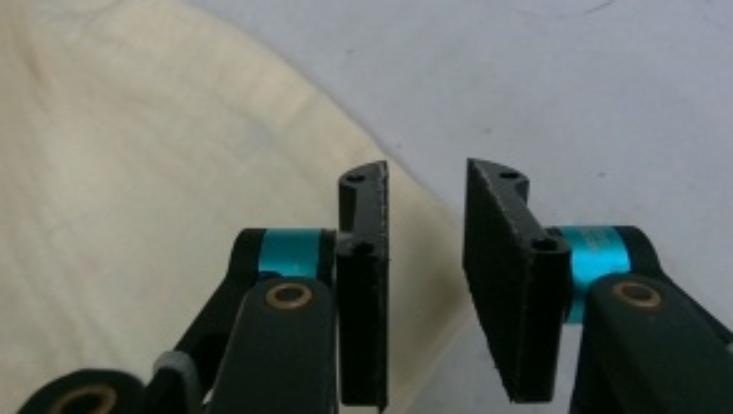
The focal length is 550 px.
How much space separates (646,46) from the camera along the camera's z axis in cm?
14.8

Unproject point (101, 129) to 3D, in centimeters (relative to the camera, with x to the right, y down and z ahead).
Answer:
(-8.4, -2.5, 17.2)

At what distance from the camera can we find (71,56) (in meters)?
0.186

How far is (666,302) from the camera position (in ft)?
0.216

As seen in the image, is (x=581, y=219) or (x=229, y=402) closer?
(x=229, y=402)

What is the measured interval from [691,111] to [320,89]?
3.98 inches

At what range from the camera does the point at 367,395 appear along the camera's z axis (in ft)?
0.267

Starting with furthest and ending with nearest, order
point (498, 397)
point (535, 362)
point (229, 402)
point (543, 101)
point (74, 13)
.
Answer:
1. point (74, 13)
2. point (543, 101)
3. point (498, 397)
4. point (535, 362)
5. point (229, 402)

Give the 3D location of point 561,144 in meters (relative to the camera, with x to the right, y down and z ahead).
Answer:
(0.051, -0.017, 0.142)

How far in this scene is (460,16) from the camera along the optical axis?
0.162 meters

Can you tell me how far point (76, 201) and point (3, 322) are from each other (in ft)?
0.125

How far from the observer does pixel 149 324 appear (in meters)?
0.145

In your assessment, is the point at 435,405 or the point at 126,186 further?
the point at 126,186

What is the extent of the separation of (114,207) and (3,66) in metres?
0.080

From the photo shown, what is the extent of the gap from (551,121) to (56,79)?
16.1 cm

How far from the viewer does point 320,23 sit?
0.562 feet

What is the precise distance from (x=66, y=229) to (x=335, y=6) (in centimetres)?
10.6

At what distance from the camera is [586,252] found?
3.09 inches

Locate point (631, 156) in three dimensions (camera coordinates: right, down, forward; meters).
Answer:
(0.067, -0.013, 0.137)

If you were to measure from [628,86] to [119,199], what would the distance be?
147 mm

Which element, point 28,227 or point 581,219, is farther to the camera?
point 28,227

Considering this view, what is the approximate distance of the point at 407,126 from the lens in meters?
0.152

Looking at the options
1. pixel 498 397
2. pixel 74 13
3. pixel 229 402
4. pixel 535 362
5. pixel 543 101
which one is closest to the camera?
pixel 229 402
